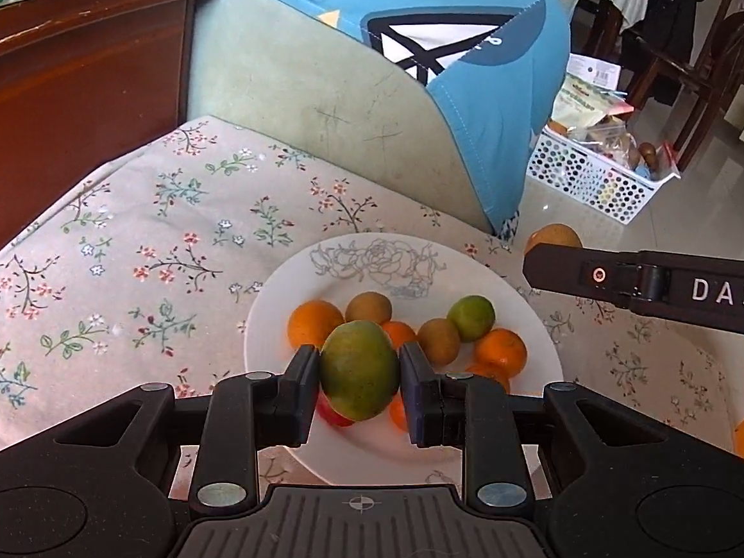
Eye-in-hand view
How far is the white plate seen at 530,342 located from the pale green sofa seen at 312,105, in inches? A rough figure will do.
10 in.
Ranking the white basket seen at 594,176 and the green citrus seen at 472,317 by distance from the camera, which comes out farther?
The white basket.
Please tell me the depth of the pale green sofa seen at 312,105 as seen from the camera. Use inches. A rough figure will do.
16 in.
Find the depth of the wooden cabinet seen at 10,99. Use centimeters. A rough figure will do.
24 cm.
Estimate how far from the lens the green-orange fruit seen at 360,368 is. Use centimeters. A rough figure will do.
14 cm.
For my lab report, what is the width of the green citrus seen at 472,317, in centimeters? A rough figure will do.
3 cm.
